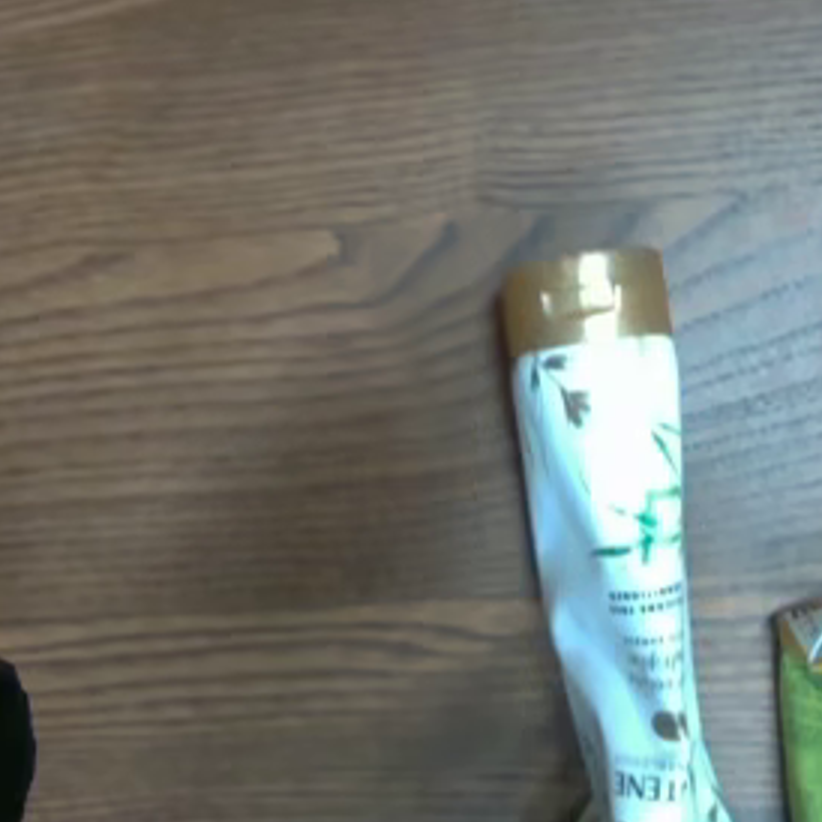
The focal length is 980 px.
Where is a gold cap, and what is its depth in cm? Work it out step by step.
Pixel: (589, 295)
Edges: (505, 310), (663, 289)
Span in the image = √((663 - 505)² + (310 - 289)²) = 159 px
True span ≈ 4.5 cm
Depth = focal length · true span / span in the image = 980 · 4.5 / 159 = 27.7 cm
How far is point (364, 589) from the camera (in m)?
0.313
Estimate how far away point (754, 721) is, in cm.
30.2
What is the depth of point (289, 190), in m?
0.323
